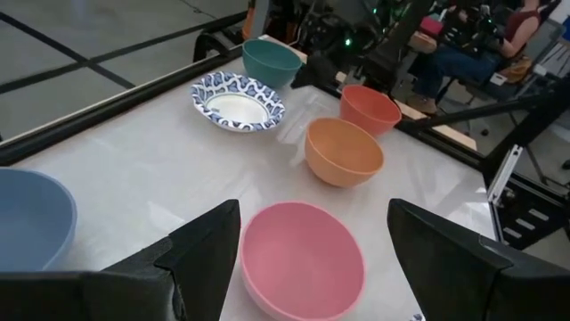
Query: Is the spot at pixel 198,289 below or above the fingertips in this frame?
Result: In the frame, the spot at pixel 198,289 is below the fingertips.
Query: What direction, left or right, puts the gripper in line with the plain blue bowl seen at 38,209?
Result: That's left.
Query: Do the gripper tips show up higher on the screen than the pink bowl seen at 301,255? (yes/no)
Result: Yes.
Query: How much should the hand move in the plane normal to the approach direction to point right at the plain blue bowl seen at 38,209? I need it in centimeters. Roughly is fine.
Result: It's 28 centimeters left and 10 centimeters down in the gripper's frame.
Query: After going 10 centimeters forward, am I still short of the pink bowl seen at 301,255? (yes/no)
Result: yes
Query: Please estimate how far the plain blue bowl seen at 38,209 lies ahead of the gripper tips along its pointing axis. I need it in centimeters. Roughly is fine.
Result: It's 17 centimeters.
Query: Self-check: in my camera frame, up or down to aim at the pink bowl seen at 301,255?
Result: Needs to go down.
